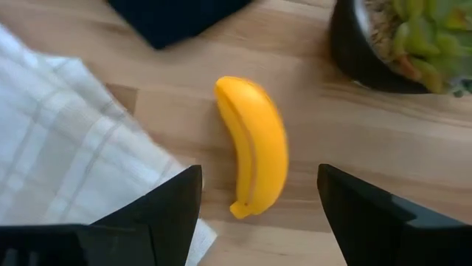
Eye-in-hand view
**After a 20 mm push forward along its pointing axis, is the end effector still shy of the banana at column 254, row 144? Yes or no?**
Yes

